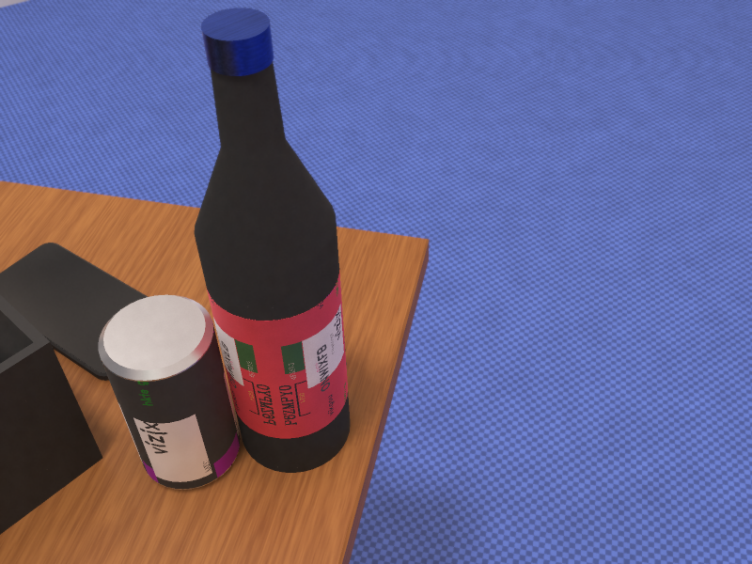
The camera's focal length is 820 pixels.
Which is nearer in depth, the phone at [67, 301] or the can at [172, 389]?
A) the can
B) the phone
A)
From the camera's point of view, which is nearer: the point at [439, 536] or the point at [278, 344]?
A) the point at [278, 344]
B) the point at [439, 536]
A)
how far away is the bottle at [270, 261] from the camera in this shot
A) 409 millimetres
B) 116 millimetres
C) 62 millimetres
D) 218 millimetres
A)
